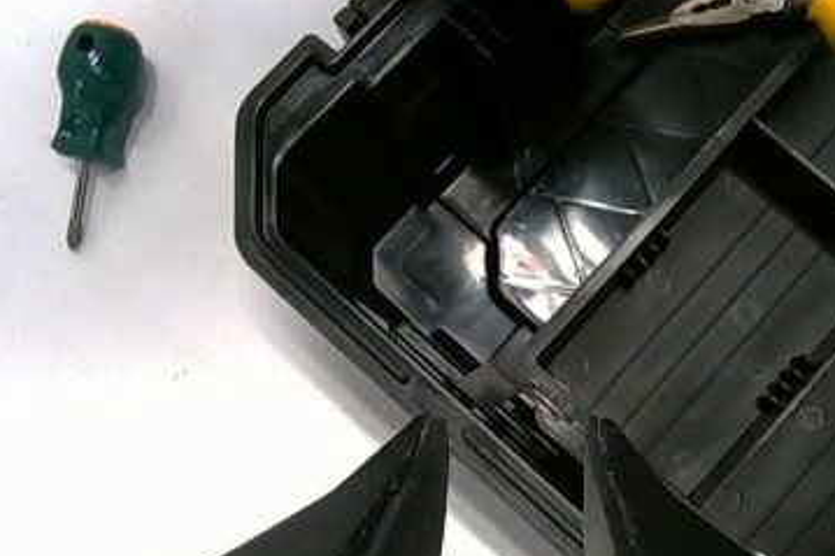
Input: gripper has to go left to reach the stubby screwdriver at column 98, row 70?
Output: yes
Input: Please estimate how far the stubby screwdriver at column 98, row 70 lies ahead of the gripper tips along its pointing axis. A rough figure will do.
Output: 25 centimeters
